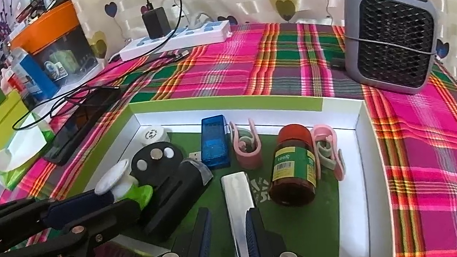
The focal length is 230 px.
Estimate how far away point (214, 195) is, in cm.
17.4
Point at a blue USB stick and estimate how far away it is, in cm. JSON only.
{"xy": [214, 129], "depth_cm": 20.0}
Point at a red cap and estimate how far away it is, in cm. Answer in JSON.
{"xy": [292, 131], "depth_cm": 16.1}
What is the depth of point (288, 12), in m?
0.399
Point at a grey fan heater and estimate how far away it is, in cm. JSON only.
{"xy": [391, 20], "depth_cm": 15.2}
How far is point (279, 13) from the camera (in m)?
0.408
